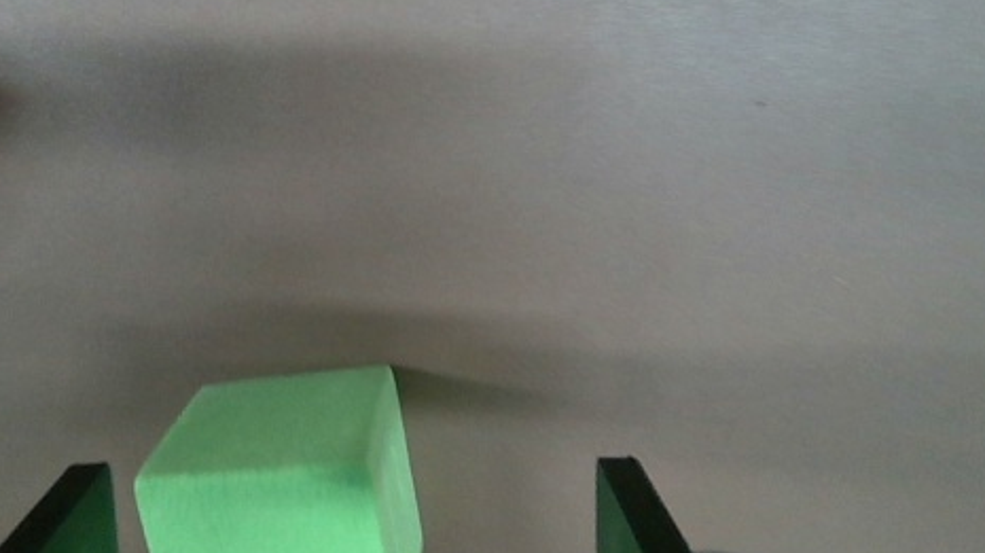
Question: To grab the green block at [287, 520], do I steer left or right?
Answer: Left

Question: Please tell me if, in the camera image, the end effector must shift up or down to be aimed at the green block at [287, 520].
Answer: Down

